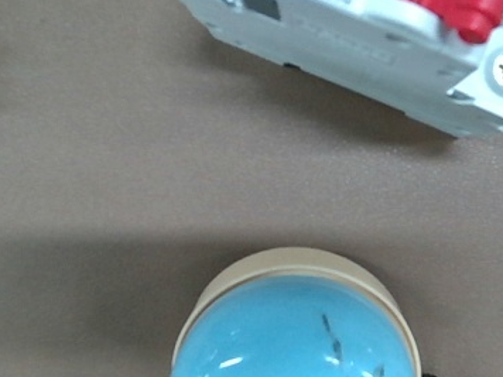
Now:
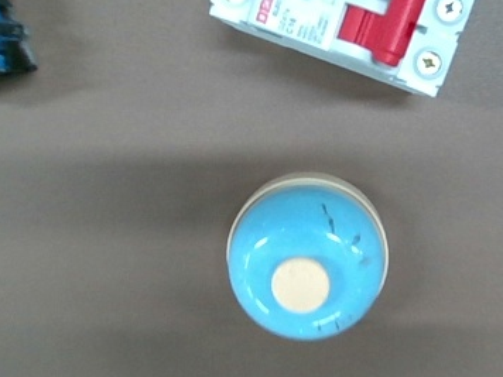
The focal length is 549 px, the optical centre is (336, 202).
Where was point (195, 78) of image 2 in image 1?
[150, 103]
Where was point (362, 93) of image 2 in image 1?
[388, 136]
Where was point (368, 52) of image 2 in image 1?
[432, 18]
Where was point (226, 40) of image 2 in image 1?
[198, 51]
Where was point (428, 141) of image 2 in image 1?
[481, 208]
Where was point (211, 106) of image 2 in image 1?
[169, 144]
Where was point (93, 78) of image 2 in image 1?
[2, 96]
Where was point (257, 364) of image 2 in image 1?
out of view
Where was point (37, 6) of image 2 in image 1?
out of view
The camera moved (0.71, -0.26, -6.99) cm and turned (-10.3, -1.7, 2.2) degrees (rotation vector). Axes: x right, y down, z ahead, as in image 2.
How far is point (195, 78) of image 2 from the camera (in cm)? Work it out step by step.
Match in image 1: (150, 103)
Lens distortion: small
Without the rotation = (150, 103) rotated by (10.3, 1.7, -2.2) degrees = (154, 5)
Shift in y = 5 - 78 = -73 px
Pixels from centre = 5 - 202 = -197 px
Depth = (focal length * move down - pixels from centre * move ahead) / shift = (549 * (-0.26) - (-197) * (-6.99)) / (-73) = (-142.74 - 1377.03) / (-73) = -1519.77 / (-73) = 20.8 cm
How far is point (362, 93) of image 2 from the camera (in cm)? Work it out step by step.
Match in image 1: (388, 136)
Lens distortion: small
Without the rotation = (388, 136) rotated by (10.3, 1.7, -2.2) degrees = (402, 30)
Shift in y = 30 - 93 = -63 px
Pixels from centre = 30 - 202 = -172 px
Depth = (focal length * move down - pixels from centre * move ahead) / shift = (549 * (-0.26) - (-172) * (-6.99)) / (-63) = (-142.74 - 1202.28) / (-63) = -1345.02 / (-63) = 21.3 cm
